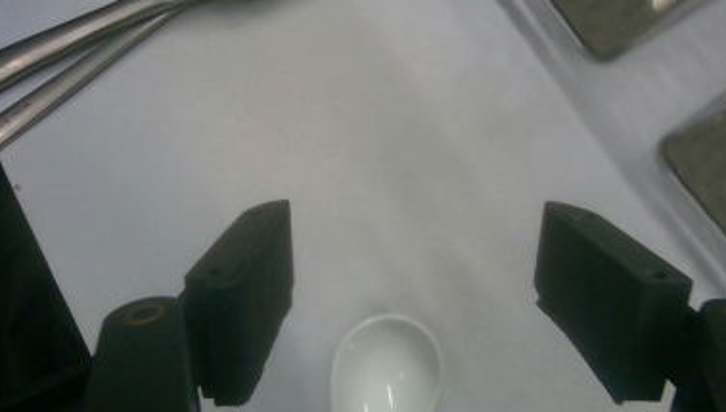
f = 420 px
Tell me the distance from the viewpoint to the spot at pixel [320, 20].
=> 20.4 cm.
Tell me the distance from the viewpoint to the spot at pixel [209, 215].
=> 18.5 cm.
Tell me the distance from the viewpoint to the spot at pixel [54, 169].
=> 18.7 cm.
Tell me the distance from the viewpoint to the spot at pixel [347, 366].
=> 17.5 cm.
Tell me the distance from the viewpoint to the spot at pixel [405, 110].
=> 19.6 cm.
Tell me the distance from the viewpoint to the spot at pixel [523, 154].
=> 19.4 cm.
